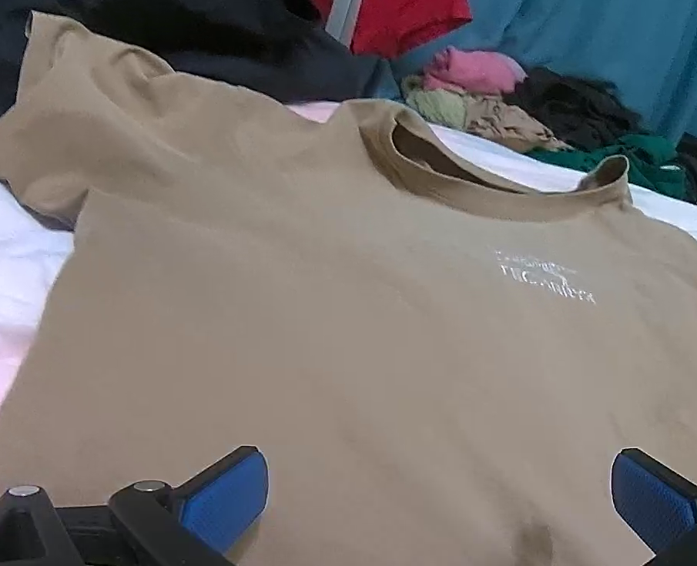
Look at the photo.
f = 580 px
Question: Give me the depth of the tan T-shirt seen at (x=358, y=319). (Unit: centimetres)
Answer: 25.1 centimetres.

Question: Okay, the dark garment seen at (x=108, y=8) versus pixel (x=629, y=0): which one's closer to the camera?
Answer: The dark garment seen at (x=108, y=8).

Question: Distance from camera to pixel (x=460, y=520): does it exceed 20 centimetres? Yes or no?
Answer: No.

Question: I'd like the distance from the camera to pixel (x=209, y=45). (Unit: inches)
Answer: 17.1 inches.

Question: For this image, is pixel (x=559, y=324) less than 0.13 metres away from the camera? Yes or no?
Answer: No.

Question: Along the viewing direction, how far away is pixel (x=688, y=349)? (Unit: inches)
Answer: 11.5 inches.

